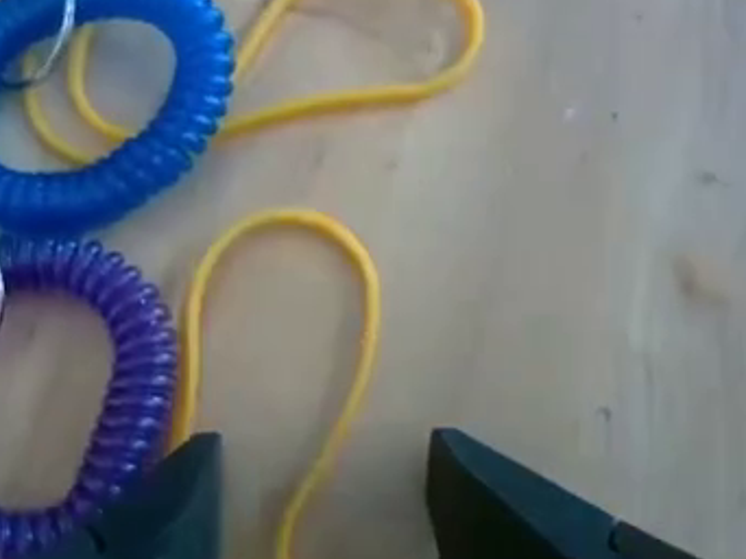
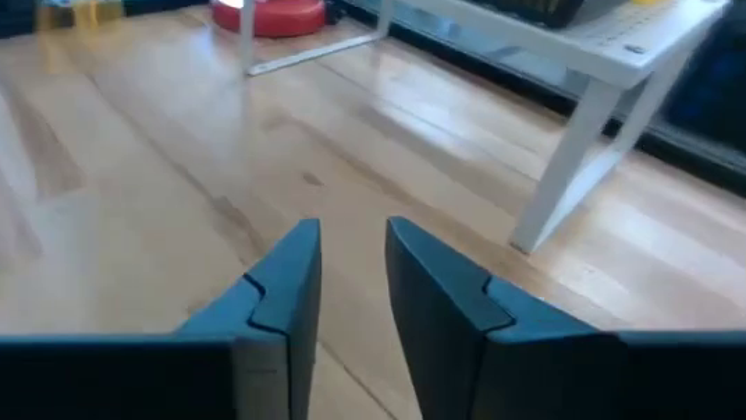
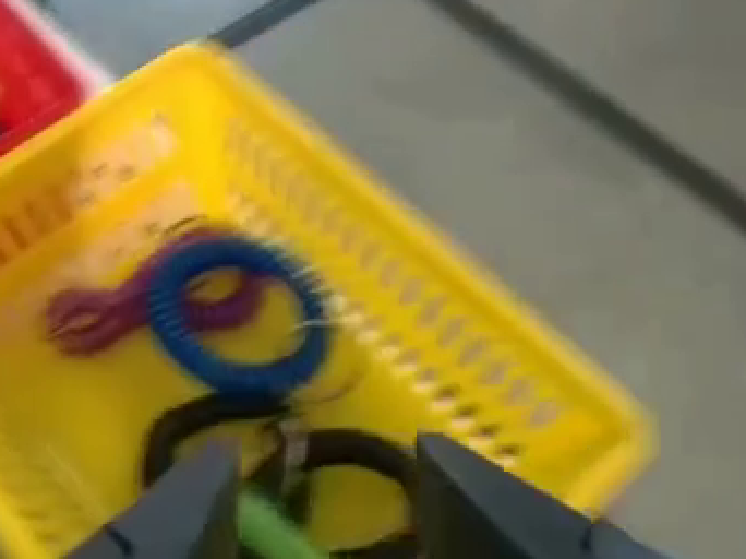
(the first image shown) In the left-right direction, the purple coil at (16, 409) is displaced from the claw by 4.7 cm left.
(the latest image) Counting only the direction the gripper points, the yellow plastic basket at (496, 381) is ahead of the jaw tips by 5.8 cm.
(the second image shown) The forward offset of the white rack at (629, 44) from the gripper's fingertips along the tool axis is 14.1 cm.
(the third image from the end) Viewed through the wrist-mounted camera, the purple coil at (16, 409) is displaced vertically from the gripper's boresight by 1.3 cm up.
